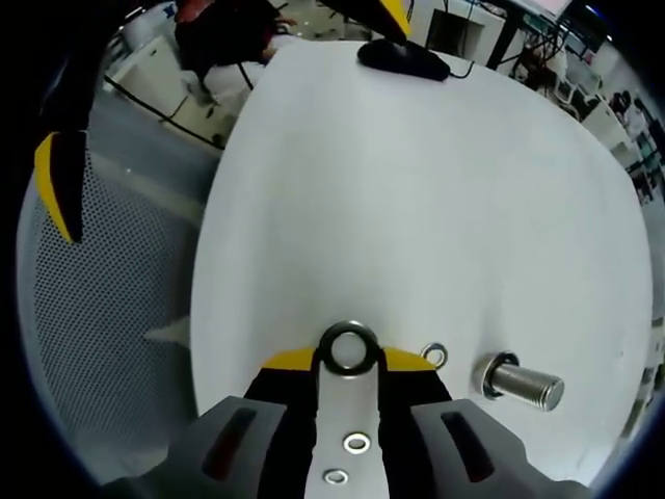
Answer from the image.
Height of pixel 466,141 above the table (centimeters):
0.0
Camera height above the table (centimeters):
13.5
